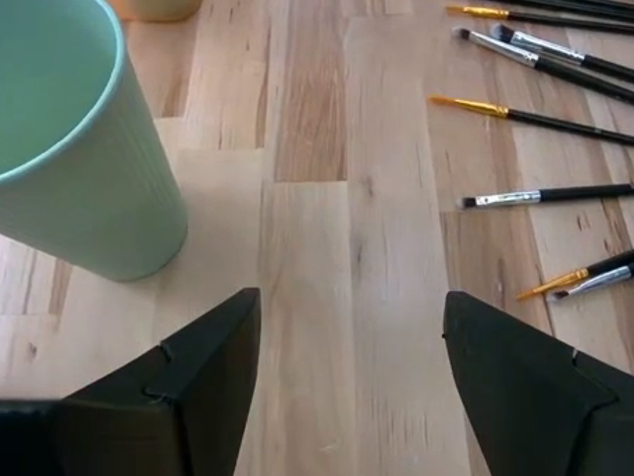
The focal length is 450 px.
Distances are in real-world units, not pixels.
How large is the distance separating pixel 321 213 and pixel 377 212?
0.090ft

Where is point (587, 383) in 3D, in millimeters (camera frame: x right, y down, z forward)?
(39, 21, 64)

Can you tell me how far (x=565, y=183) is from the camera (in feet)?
0.736

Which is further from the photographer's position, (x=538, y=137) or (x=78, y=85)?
(x=538, y=137)

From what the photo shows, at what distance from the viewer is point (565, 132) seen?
237 mm

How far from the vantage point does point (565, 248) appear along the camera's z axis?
8.28 inches

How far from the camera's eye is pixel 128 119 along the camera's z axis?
13.6 centimetres

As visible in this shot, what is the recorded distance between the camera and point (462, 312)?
97mm

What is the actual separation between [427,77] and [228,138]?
4.64 inches

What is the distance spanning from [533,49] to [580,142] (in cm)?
6.5

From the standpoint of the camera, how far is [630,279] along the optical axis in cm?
20.3

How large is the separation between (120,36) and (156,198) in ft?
0.204

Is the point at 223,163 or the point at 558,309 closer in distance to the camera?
the point at 558,309

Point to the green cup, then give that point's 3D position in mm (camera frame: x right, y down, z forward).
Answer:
(22, 125), at (-118, -45, 179)

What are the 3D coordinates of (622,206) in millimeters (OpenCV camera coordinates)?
(149, -15, 218)

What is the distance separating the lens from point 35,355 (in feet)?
0.657

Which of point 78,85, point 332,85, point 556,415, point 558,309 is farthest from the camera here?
point 332,85

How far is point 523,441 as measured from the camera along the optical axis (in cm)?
7.5
